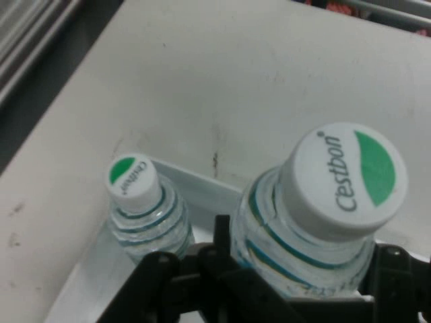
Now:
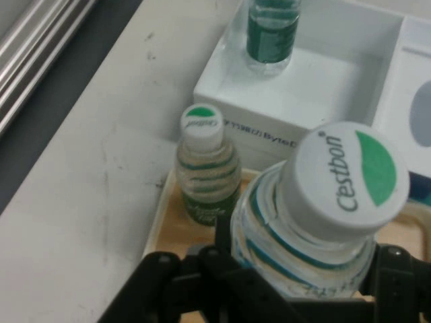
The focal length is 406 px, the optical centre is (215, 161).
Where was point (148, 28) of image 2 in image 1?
[20, 198]
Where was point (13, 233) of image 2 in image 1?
out of view
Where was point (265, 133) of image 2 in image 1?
out of view
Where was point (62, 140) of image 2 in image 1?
out of view
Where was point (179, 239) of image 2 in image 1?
out of view
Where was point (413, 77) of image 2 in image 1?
out of view
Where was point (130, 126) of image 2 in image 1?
out of view
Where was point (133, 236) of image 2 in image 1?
out of view
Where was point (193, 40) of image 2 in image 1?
[77, 218]
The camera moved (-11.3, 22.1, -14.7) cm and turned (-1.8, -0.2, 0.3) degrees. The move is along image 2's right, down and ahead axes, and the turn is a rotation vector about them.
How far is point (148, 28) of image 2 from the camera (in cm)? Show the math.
In image 1: (20, 198)
Lens distortion: small
Without the rotation = (20, 198) rotated by (1.8, 0.2, -0.3) degrees = (22, 186)
Parallax in y = 186 - 28 = 158 px
Pixels from centre = 186 - 161 = 25 px
Depth = (focal length × move down - pixels from centre × move ahead) / parallax = (406 × 22.1 - 25 × (-14.7)) / 158 = (8972.6 - (-367.5)) / 158 = 9340.1 / 158 = 59.1 cm
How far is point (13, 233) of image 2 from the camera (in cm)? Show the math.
In image 1: out of view, so can't triangulate
Depth by eye ≈ 46.4 cm
